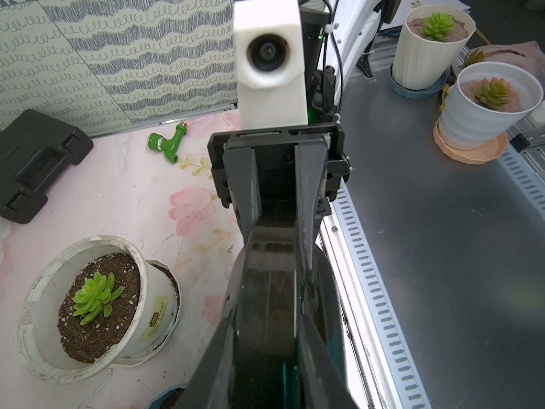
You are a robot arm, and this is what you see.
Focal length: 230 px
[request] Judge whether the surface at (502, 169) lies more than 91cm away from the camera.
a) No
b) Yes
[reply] a)
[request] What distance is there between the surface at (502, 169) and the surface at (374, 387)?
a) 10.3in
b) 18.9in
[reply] b)
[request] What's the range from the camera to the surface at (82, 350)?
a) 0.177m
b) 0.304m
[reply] b)
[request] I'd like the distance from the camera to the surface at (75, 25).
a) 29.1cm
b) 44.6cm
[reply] b)
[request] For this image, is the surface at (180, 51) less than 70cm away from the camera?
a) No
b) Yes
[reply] b)
